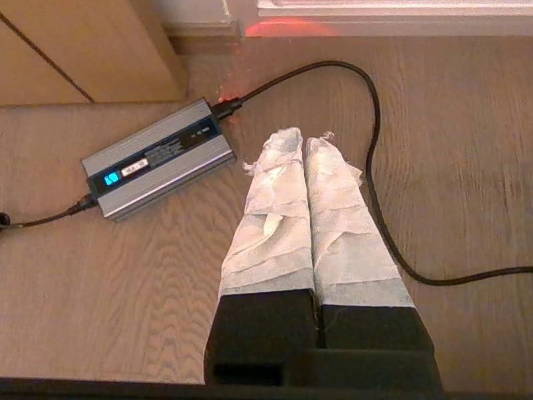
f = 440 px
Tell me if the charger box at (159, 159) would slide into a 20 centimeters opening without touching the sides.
Yes
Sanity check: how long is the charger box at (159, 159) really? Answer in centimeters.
22.6 centimeters
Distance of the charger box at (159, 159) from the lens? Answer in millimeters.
687 millimeters
